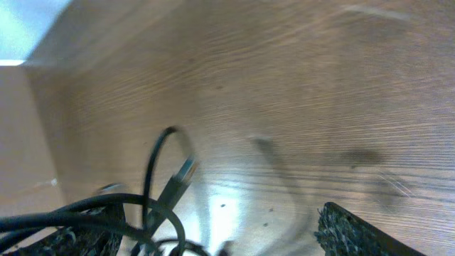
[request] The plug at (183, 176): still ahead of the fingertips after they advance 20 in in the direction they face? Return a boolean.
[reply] false
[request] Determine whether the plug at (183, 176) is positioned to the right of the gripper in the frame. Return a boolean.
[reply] false
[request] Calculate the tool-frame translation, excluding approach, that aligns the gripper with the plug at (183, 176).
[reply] left: 2.9 in, down: 6.7 in
